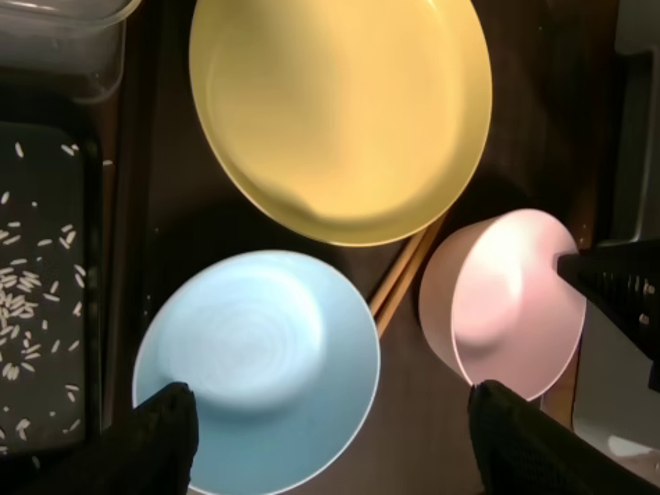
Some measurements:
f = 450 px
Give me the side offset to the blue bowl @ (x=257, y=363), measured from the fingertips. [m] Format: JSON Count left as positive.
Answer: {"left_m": 0.041}
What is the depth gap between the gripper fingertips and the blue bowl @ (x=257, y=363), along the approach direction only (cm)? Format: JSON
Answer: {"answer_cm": 13.0}
